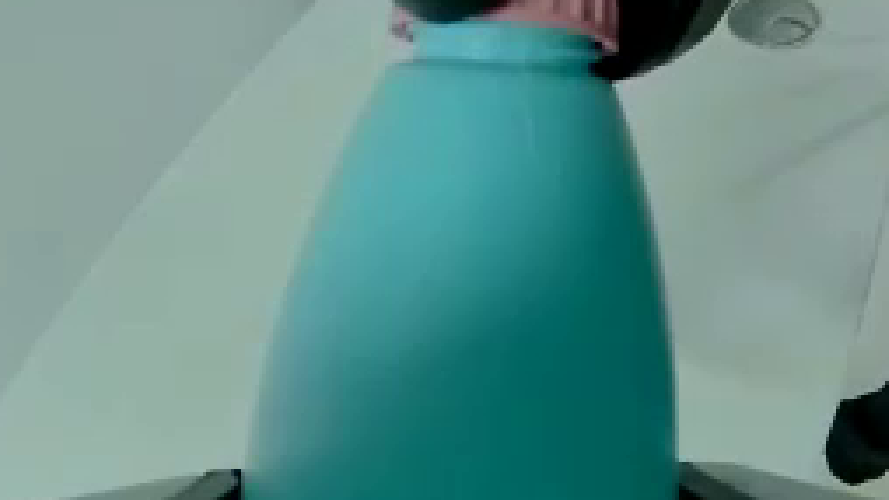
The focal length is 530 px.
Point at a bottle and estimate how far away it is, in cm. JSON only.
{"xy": [460, 470], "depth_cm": 5.7}
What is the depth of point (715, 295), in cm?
25.3
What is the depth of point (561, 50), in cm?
6.5
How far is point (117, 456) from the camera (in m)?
0.334
